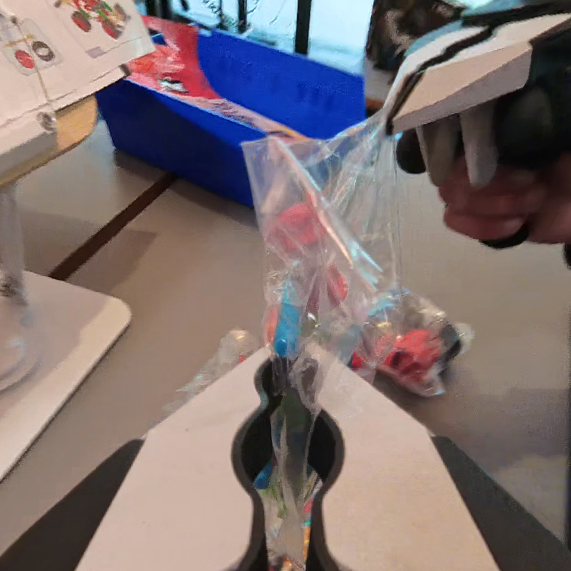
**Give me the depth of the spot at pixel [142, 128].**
Approx. 65.9cm

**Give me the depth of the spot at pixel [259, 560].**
Approx. 6.4cm

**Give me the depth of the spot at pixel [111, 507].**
Approx. 7.3cm

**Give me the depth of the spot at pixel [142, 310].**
Approx. 47.6cm

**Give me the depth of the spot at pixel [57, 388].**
Approx. 39.3cm

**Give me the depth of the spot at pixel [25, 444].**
Approx. 34.9cm

